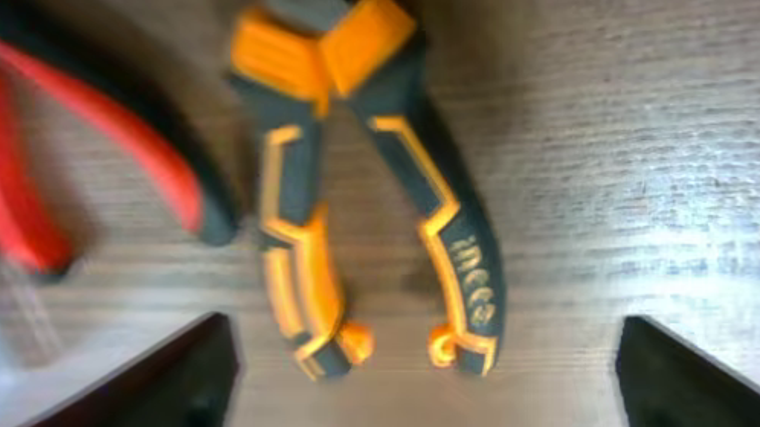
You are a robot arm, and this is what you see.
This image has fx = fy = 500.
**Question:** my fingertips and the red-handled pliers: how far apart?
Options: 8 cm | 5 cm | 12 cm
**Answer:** 12 cm

